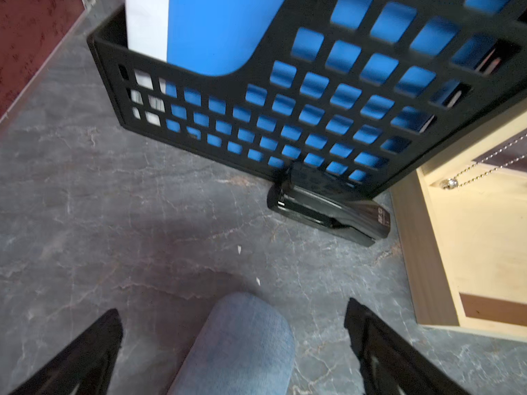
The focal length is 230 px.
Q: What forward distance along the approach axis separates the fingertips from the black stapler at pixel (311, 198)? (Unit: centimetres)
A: 10.2 centimetres.
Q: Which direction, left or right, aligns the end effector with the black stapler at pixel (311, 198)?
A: Right.
